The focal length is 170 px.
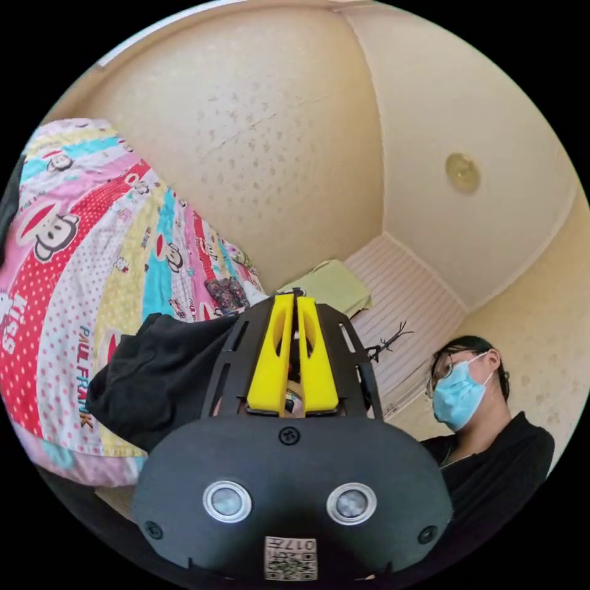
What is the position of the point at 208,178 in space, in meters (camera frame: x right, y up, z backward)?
(-0.700, 0.960, -1.062)

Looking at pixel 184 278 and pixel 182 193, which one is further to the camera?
pixel 182 193

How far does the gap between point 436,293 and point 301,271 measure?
2064 mm

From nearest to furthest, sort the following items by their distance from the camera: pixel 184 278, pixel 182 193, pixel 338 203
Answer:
pixel 184 278, pixel 182 193, pixel 338 203

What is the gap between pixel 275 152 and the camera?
1.142 metres

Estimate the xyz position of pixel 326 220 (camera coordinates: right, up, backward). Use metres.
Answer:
(0.357, 0.957, -1.945)

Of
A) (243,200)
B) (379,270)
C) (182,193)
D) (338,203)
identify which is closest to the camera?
(182,193)

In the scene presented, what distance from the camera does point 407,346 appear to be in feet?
6.550

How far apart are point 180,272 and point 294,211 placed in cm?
134.5

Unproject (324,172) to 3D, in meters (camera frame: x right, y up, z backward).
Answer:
(0.274, 1.291, -1.462)

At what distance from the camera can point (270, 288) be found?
228.5 cm

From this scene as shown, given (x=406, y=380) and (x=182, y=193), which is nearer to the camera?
(x=182, y=193)

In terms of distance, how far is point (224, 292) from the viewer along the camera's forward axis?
0.826 meters

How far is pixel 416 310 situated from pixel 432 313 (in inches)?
10.22

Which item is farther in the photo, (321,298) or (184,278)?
(321,298)

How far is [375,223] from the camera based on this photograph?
2.404 meters

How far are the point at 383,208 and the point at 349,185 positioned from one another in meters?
0.886

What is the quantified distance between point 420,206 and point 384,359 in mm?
2020

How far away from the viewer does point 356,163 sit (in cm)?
151.1

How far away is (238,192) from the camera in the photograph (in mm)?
1271

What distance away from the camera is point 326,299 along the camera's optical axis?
2.180 metres

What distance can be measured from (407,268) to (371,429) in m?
2.932

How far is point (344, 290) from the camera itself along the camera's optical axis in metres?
2.254
